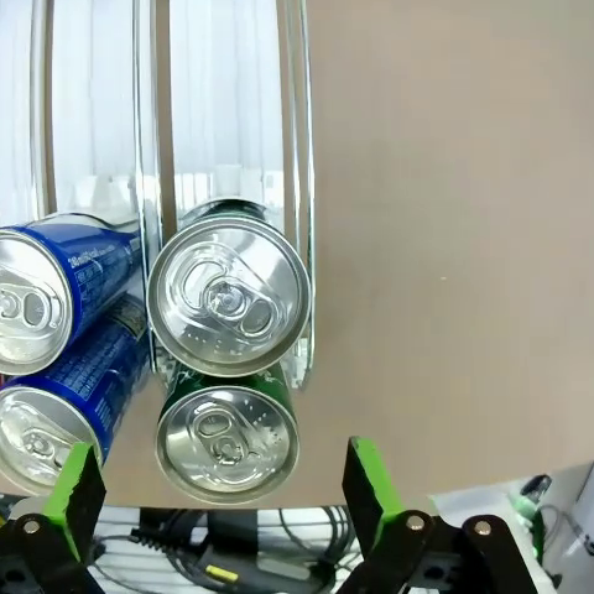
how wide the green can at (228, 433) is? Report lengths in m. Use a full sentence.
The width of the green can at (228, 433) is 0.049 metres.
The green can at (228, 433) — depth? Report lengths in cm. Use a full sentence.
From where the picture was taken, the green can at (228, 433) is about 15.1 centimetres away.
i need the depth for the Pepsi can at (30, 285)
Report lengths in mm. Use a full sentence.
The Pepsi can at (30, 285) sits 139 millimetres from the camera.
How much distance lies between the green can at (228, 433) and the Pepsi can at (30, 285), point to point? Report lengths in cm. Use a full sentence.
The distance separating the green can at (228, 433) and the Pepsi can at (30, 285) is roughly 8.4 centimetres.
